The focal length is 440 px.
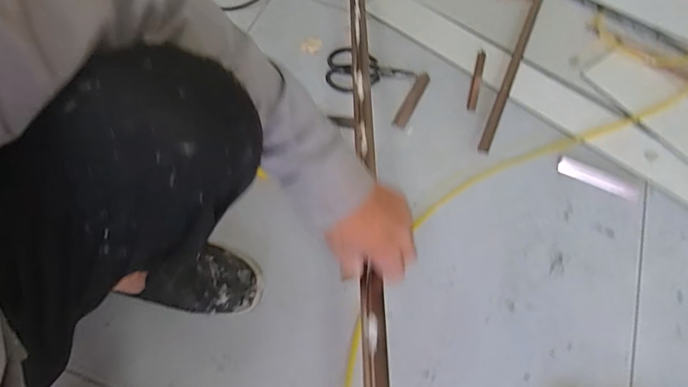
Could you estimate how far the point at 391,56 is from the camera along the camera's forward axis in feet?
2.739

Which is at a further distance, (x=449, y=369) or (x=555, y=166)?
(x=555, y=166)

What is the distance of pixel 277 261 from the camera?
0.666 meters

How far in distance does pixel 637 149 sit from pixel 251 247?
66.6cm

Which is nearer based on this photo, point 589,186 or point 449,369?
point 449,369

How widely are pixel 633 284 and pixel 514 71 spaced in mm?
414

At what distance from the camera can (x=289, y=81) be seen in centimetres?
38.8

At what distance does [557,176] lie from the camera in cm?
74.0

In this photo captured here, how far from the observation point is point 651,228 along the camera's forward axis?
2.280ft

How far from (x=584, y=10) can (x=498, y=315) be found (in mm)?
652

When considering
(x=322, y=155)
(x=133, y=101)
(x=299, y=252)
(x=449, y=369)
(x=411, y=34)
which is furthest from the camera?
(x=411, y=34)

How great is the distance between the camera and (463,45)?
2.765 ft

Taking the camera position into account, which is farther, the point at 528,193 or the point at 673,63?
the point at 673,63

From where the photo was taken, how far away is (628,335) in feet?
2.031

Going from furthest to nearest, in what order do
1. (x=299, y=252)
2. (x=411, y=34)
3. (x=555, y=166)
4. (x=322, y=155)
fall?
1. (x=411, y=34)
2. (x=555, y=166)
3. (x=299, y=252)
4. (x=322, y=155)

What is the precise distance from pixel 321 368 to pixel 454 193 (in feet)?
1.109

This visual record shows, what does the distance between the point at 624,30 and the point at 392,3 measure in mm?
456

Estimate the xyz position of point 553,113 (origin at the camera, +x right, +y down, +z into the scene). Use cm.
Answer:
(37.3, -14.3, 77.9)

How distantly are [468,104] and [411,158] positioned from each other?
15.3 centimetres

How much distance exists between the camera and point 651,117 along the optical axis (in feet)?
2.492

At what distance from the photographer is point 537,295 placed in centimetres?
64.7

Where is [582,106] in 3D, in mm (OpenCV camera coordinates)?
(428, -157, 784)

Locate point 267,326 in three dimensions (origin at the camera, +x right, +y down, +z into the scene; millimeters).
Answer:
(-110, 191, 627)
